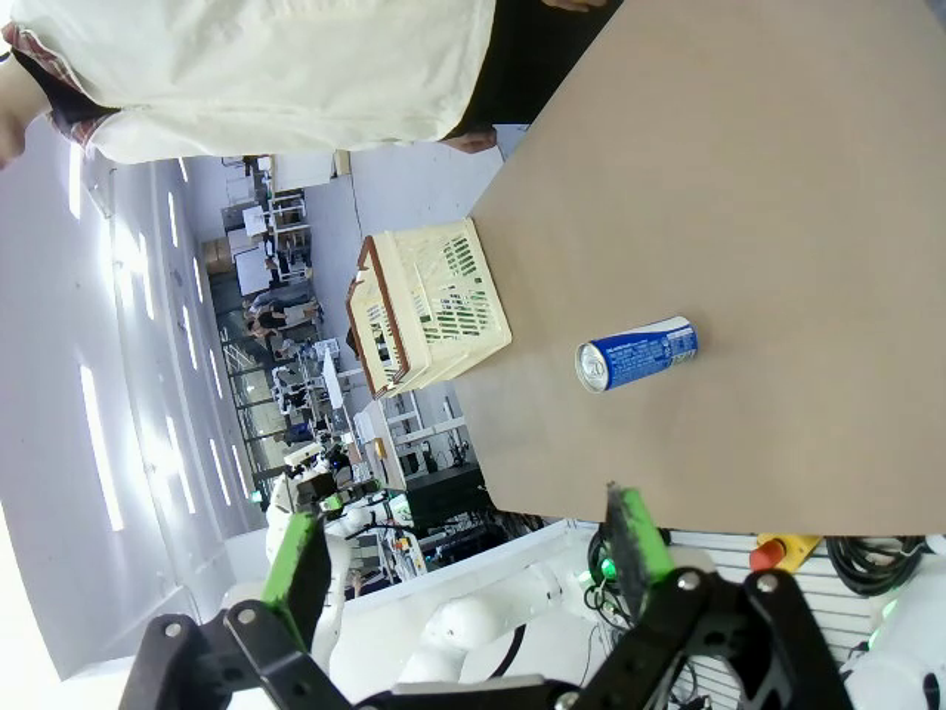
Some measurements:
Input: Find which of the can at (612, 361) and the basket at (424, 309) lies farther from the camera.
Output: The basket.
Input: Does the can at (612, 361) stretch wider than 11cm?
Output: No.
